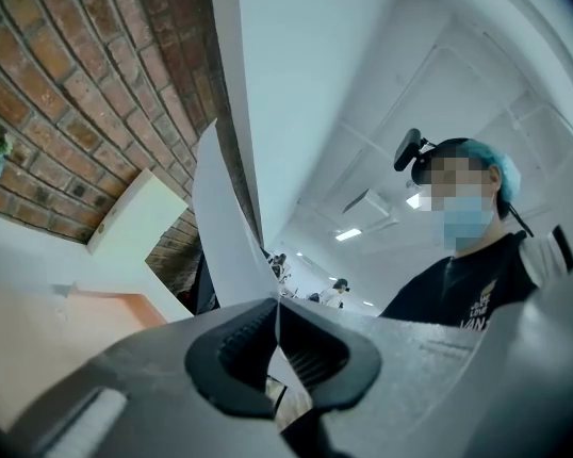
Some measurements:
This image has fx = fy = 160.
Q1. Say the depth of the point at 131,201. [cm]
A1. It's about 33.3 centimetres away.

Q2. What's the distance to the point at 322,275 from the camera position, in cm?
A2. About 574.1 centimetres from the camera.

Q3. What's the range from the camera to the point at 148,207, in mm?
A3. 399 millimetres.

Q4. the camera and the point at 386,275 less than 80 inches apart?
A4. nope

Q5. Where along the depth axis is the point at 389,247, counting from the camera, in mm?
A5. I'd say 3546 millimetres.

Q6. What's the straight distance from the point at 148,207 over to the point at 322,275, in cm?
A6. Around 587.8 centimetres.

